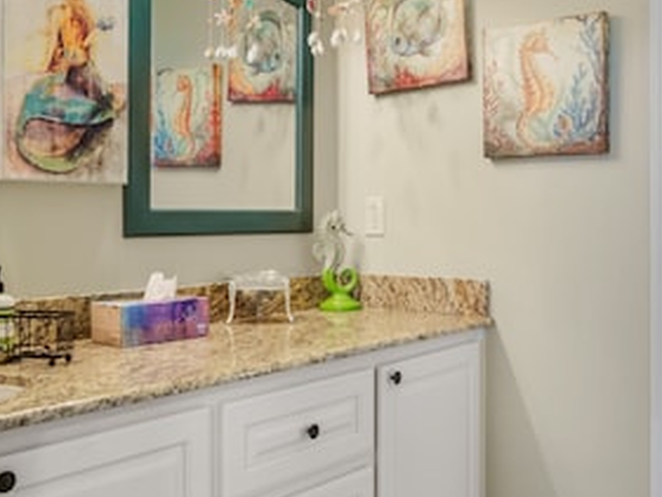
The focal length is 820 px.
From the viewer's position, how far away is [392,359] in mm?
2030

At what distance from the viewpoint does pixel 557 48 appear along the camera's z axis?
2182 mm

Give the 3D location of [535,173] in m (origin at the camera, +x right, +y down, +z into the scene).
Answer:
(0.58, -0.21, 2.27)

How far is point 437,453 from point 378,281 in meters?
0.63

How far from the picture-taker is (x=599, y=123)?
6.92 feet

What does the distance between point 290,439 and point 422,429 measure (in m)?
0.50

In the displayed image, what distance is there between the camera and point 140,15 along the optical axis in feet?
7.17

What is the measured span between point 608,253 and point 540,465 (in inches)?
25.2

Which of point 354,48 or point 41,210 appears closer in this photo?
point 41,210

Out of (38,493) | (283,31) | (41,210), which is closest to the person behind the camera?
(38,493)

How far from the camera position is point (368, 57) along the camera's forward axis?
2613 millimetres

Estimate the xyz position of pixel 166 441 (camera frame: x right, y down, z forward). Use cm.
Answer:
(-29, 34, 154)

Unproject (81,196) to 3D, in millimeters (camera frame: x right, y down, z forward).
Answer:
(-596, -128, 2098)

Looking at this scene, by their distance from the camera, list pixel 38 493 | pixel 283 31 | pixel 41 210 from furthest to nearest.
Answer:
pixel 283 31 → pixel 41 210 → pixel 38 493

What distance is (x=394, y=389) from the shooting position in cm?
204

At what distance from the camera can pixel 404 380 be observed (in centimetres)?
207

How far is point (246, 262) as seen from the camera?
2.49m

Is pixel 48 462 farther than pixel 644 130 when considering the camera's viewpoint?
No

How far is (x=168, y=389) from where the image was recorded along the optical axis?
4.96 ft

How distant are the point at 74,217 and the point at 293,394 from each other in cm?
73

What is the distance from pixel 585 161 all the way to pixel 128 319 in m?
1.23

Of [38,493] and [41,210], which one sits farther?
[41,210]

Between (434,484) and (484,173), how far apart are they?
0.88m
